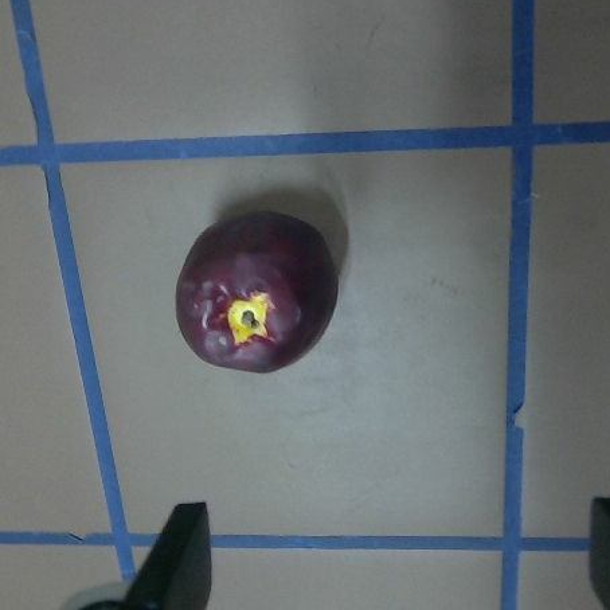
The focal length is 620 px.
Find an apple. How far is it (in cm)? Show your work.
Pixel: (258, 277)
Edge pixels: (176, 291), (336, 291)
Size in pixels = 336 − 176 = 160 px
Physical size ≈ 7.1 cm
Depth = focal length × physical size / size in pixels = 620 × 7.1 / 160 = 27.5 cm
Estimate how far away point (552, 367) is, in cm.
33.6
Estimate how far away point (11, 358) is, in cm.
35.5
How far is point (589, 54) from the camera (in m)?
0.287
